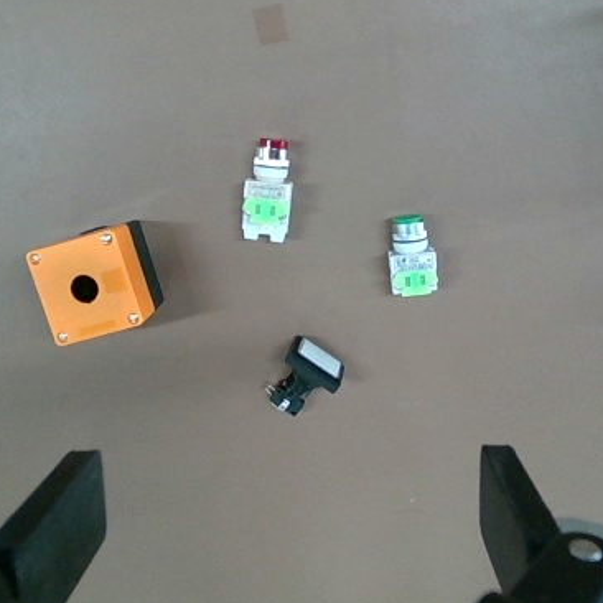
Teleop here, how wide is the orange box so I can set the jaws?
8.8 centimetres
